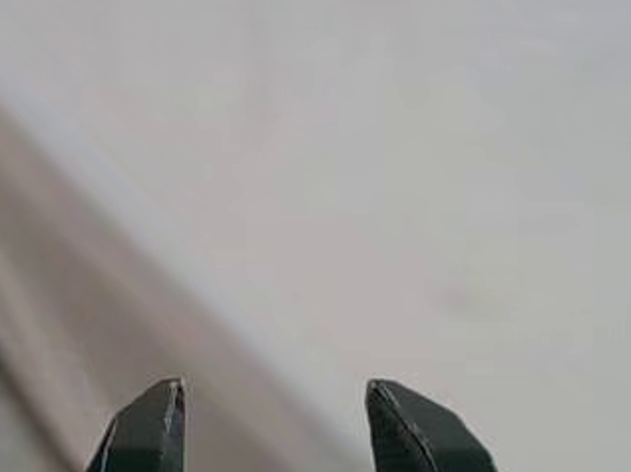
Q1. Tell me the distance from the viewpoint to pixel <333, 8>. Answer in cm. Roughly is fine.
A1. ~58 cm

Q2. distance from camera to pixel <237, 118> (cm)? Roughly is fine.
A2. ~50 cm

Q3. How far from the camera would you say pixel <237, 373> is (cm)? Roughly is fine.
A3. ~39 cm

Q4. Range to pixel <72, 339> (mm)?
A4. ~522 mm

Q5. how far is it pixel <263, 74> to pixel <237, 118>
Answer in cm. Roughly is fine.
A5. ~5 cm

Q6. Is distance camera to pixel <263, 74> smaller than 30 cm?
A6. No

